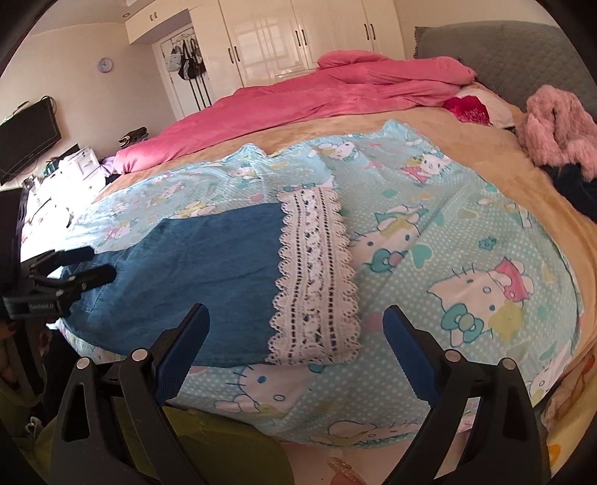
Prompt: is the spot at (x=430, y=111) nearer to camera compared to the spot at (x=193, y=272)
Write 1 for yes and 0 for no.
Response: 0

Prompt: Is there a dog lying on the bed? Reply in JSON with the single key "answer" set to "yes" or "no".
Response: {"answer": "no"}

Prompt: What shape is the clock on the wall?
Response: Round

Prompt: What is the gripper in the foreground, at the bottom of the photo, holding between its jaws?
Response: It is holding nothing between its open jaws.

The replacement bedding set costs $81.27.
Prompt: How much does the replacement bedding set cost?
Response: $81.27

